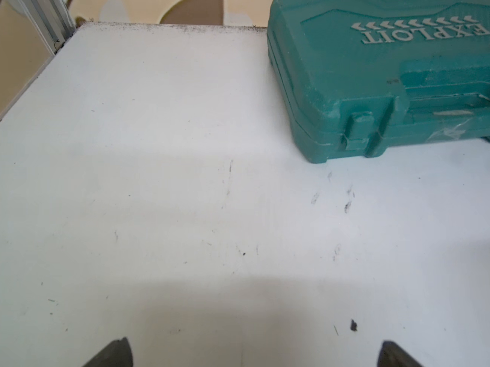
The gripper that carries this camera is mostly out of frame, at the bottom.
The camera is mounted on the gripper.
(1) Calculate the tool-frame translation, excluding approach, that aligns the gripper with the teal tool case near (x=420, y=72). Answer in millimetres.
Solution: Right: 130 millimetres and up: 91 millimetres.
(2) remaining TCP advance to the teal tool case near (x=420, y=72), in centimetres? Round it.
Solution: Approximately 16 centimetres.
